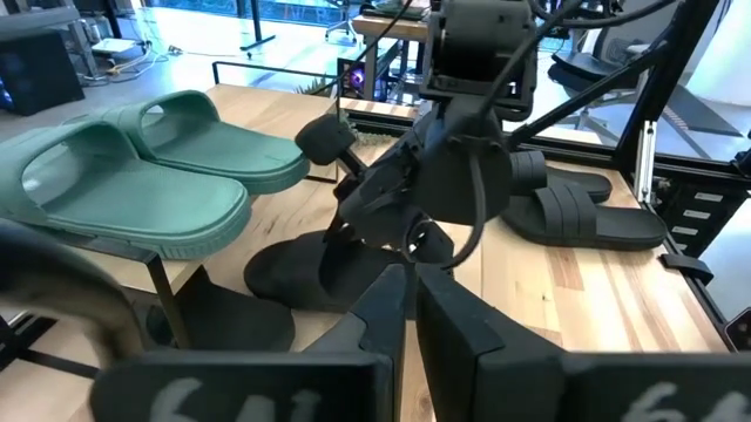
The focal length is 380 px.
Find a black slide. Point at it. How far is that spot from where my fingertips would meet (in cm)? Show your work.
Where the fingertips would meet: at (413, 281), depth ≈ 11.0 cm
Black slide: at (554, 217), depth ≈ 54.3 cm
Ahead = object depth - fingertip depth = 54.3 - 11.0 = 43.3 cm
Right of the fingertips ≈ 24.3 cm
Down from the fingertips ≈ -1.5 cm
Distance = √(ahead² + right² + down²) = √(43.3² + 24.3² + (-1.5)²) = 49.7 cm
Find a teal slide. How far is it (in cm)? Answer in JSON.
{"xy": [178, 134], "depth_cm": 40.2}
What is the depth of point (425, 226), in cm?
30.7
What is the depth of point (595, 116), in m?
2.92
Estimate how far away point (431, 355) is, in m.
0.09
